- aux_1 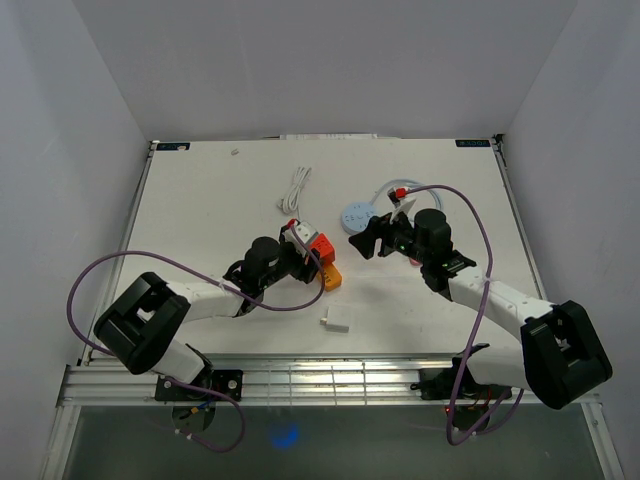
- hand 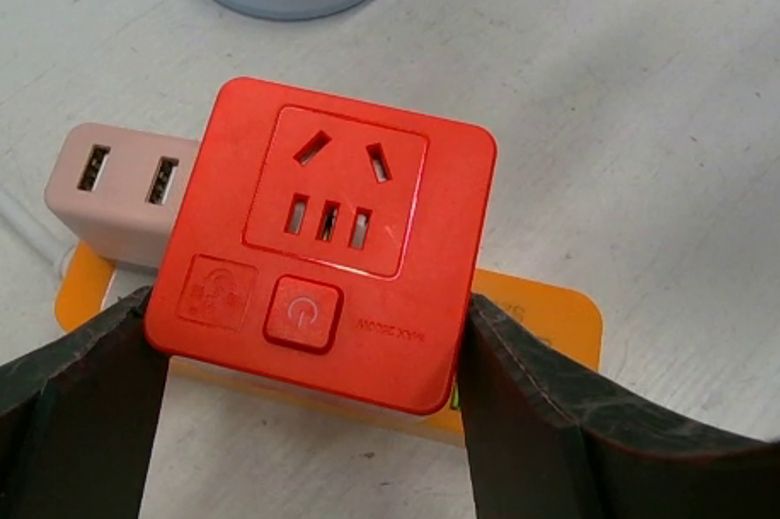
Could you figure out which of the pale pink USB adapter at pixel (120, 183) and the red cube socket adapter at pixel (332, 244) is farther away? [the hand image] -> The pale pink USB adapter
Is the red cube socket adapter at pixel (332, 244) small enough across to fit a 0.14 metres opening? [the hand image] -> Yes
